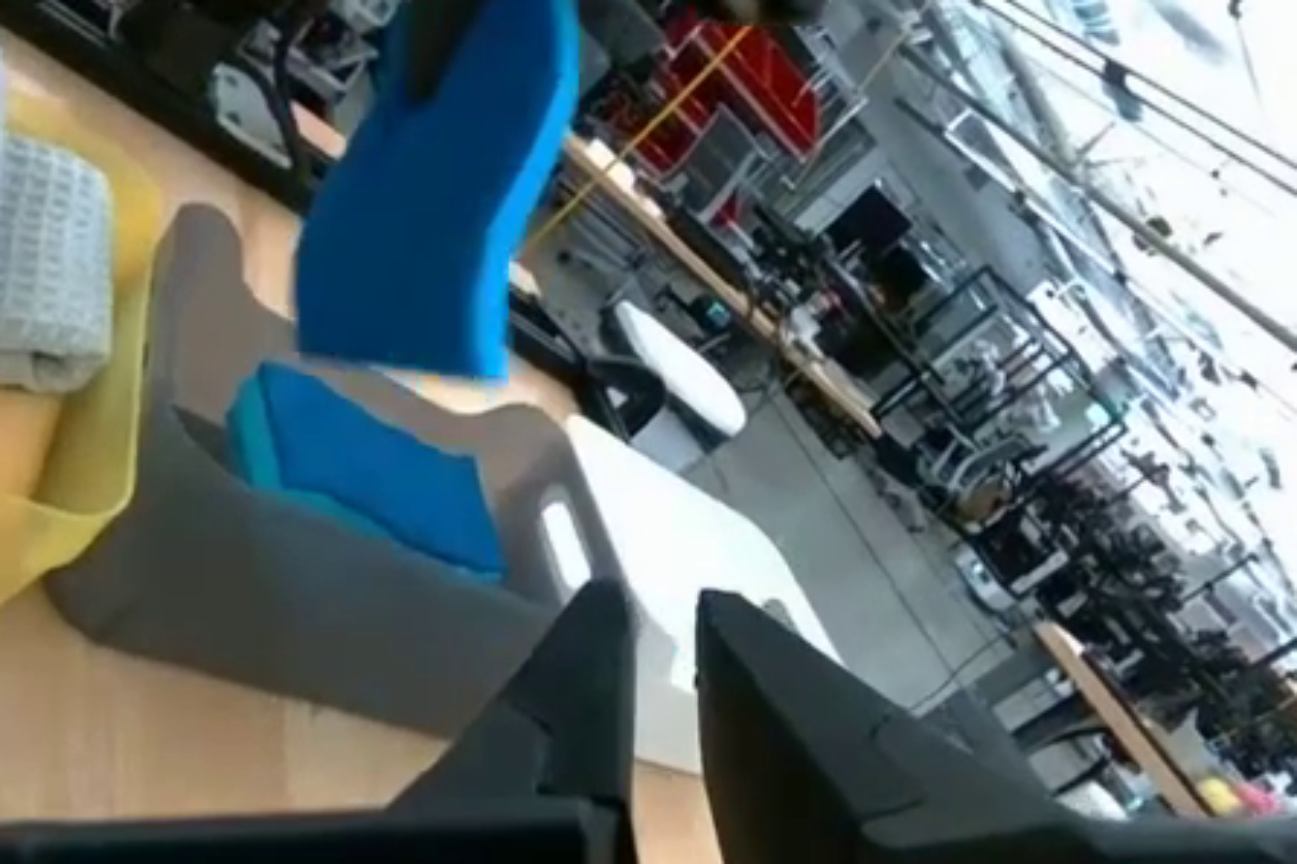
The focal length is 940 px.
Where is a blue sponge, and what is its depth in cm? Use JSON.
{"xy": [434, 184], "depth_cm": 23.5}
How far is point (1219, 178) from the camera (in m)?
3.917
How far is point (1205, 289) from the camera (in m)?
3.973
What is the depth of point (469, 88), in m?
0.236
